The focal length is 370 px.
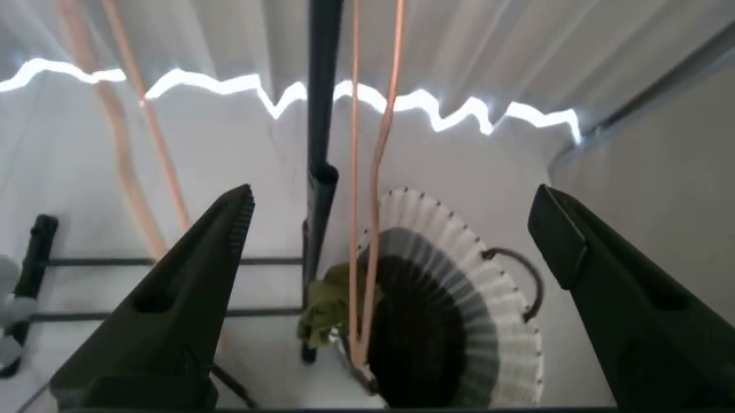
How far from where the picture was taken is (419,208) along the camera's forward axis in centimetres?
76.9

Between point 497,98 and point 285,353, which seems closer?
point 285,353

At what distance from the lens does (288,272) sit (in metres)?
1.096

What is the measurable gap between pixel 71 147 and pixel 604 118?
1.761 meters

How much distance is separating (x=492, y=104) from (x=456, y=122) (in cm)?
13.7

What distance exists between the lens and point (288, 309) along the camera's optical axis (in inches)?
41.57

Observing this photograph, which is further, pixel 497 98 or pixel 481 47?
pixel 497 98

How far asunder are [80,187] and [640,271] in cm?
133.8

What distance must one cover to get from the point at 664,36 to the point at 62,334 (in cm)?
182.5

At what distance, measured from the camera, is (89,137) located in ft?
3.716

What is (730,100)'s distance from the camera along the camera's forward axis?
0.874 meters

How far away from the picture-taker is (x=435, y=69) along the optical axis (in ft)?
3.968

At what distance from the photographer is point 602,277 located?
15.1 centimetres

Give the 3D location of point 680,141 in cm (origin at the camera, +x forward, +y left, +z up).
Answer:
(97.4, -84.2, 17.4)

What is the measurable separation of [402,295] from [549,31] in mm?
848

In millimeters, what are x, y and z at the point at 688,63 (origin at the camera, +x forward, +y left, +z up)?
(1004, -891, 395)

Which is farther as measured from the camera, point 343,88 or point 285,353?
point 343,88

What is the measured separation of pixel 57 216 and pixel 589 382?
5.411 ft

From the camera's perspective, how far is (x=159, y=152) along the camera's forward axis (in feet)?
3.731

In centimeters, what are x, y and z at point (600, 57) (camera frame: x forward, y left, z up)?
(112.2, -72.0, 45.8)

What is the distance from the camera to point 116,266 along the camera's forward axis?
1.021 m
